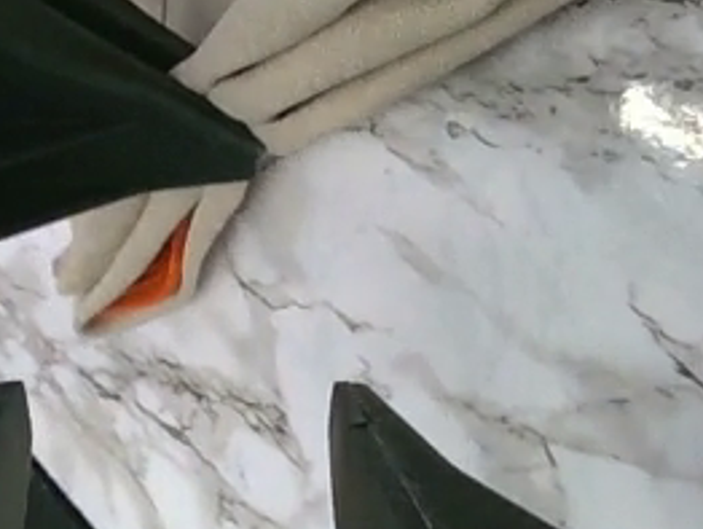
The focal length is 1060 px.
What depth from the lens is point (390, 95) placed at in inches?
8.55

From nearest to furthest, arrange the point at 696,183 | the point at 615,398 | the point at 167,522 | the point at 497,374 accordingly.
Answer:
the point at 696,183, the point at 615,398, the point at 497,374, the point at 167,522

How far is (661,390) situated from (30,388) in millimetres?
297

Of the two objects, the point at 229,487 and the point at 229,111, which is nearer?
the point at 229,111

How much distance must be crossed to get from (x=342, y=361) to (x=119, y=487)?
0.152m

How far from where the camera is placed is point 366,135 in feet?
0.786

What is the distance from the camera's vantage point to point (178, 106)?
0.736ft

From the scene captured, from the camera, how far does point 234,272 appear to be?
292 mm

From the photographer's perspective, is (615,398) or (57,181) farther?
(57,181)

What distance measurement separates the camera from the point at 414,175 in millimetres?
231

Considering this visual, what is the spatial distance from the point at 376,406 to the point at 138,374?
8.93 inches

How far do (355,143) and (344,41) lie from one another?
4.2cm

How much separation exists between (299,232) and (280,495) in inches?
3.18

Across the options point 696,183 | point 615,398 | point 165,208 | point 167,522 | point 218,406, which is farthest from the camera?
point 167,522

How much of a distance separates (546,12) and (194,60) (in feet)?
0.256

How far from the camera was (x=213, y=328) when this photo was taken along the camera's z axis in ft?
1.002

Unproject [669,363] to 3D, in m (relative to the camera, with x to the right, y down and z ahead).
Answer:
(0.055, 0.018, 0.194)

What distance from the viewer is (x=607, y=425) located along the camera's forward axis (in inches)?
8.15

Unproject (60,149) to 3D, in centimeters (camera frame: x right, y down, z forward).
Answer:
(-6.3, -2.5, 22.2)

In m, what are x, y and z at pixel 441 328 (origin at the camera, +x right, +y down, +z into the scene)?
(0.019, 0.014, 0.235)

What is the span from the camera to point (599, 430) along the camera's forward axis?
0.685 feet

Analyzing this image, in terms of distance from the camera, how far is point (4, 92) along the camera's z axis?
20.3 centimetres

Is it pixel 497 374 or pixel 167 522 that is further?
pixel 167 522
